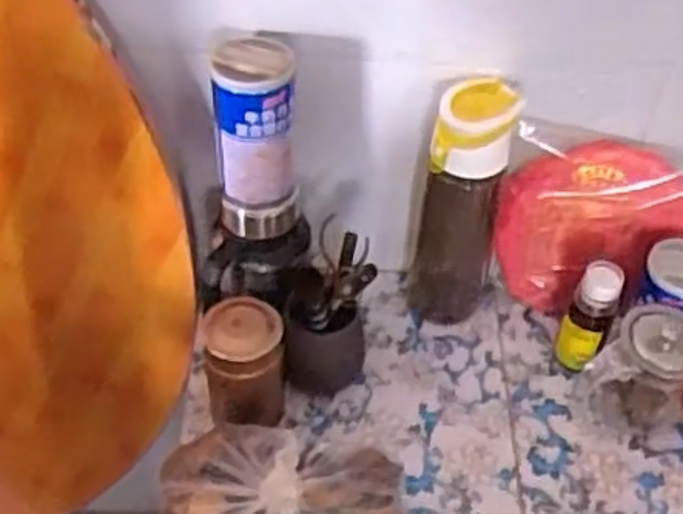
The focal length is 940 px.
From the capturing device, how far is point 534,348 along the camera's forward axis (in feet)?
2.992

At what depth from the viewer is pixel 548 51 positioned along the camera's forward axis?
803 millimetres

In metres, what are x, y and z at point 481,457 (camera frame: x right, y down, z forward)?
(0.124, 0.177, 0.819)

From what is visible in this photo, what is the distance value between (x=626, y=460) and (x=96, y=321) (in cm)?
51.3

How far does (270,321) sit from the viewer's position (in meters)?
0.773

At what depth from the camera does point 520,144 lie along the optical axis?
85.1 cm

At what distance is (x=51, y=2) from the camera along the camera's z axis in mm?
704

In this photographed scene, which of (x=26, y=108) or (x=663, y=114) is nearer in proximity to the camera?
(x=26, y=108)

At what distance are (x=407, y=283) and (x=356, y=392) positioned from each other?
0.507 ft

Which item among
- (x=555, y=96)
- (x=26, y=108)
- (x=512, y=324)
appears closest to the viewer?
(x=26, y=108)

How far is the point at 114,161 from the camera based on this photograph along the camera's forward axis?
0.782m

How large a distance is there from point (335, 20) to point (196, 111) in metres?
0.143

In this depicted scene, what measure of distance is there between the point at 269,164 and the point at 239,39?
4.06 inches

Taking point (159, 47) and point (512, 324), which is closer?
point (159, 47)

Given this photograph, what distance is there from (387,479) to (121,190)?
1.083 feet

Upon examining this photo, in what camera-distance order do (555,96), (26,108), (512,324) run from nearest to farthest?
1. (26,108)
2. (555,96)
3. (512,324)

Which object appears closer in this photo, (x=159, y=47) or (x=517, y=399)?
(x=159, y=47)

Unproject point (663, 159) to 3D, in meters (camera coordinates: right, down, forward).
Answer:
(0.290, -0.087, 0.841)

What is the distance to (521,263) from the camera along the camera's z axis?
893mm

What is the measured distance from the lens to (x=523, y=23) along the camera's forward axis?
789 mm

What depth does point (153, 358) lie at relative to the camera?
95.8cm

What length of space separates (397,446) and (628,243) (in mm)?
290

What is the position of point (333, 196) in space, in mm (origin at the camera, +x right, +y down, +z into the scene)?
(-7, -57, 891)
